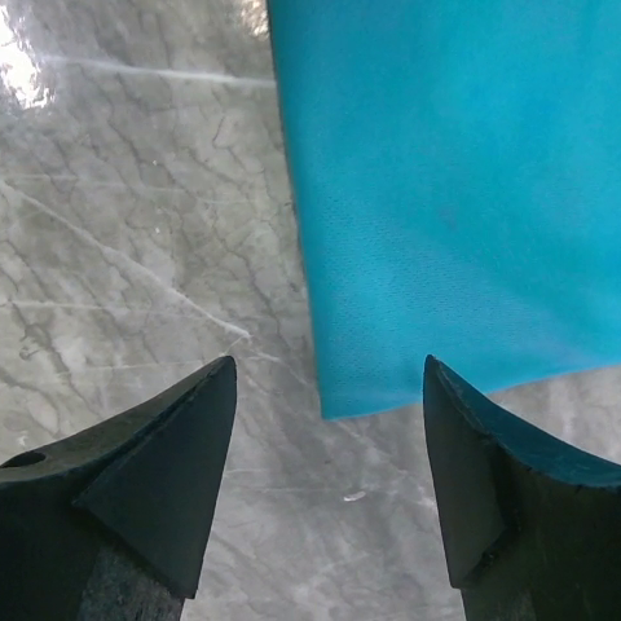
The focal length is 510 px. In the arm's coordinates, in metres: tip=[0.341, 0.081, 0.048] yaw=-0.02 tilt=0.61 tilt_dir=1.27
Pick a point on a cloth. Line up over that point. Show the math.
Cloth: pixel (520, 171)
Going straight down, the gripper lands at: (312, 331)
Error right in the image ≈ 0.074 m
Error up in the image ≈ 0.055 m
Image right, in the arm's axes = (cos(yaw), sin(yaw)) = (cos(-0.02), sin(-0.02)) = (1.000, -0.020)
Image up, in the arm's axes = (-sin(yaw), cos(yaw)) = (0.020, 1.000)
Move = error right · image right + error up · image up = 0.074 · (1.000, -0.020) + 0.055 · (0.020, 1.000) = (0.075, 0.054) m
Goal = tip + move = (0.341, 0.081) + (0.075, 0.054) = (0.416, 0.135) m
Length of the move = √(0.075² + 0.054²) = 0.092 m
Lined up before the move (within 0.02 m)? 0.092 ≥ 0.02, so no
